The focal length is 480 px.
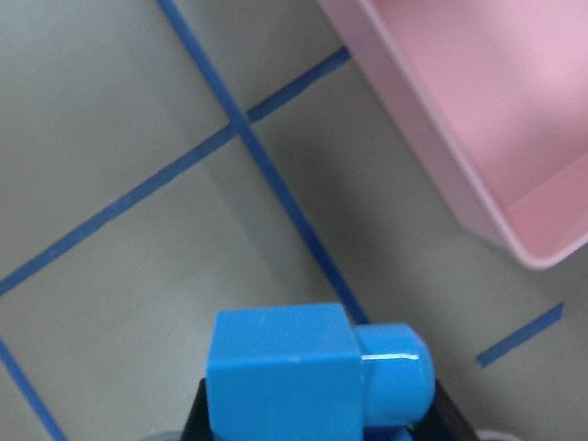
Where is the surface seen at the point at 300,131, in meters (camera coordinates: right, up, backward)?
(0.005, 0.065, -0.348)

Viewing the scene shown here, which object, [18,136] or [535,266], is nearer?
[535,266]

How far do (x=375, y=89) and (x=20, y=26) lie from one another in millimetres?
261

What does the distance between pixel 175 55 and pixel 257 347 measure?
28.1 centimetres

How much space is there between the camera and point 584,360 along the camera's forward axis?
1.167 ft

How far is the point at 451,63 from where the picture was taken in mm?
342

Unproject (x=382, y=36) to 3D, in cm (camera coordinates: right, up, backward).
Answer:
(4.5, 9.3, -24.4)

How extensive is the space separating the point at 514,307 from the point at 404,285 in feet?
0.269

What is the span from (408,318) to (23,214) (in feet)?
0.967

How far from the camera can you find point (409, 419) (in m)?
0.131

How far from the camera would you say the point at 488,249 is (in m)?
0.352

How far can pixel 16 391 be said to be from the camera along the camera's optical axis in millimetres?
361

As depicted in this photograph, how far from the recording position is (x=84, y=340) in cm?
35.8

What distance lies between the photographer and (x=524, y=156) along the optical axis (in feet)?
1.133

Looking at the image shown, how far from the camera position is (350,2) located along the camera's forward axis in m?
0.261

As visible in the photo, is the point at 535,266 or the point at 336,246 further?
the point at 336,246

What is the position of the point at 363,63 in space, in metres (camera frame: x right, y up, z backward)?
(0.047, 0.107, -0.332)

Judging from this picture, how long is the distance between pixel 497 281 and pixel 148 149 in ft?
0.893

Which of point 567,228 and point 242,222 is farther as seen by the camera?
point 242,222

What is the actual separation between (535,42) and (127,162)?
0.994 feet

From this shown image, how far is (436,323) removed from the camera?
355 millimetres
